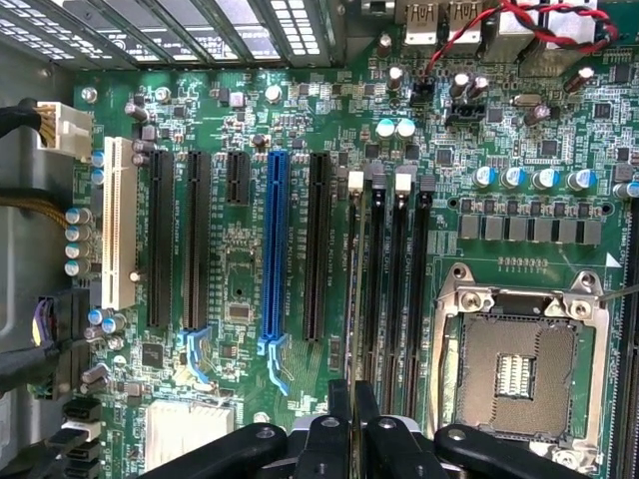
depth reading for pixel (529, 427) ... 7 inches
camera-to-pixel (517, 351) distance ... 7 inches
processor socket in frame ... Yes
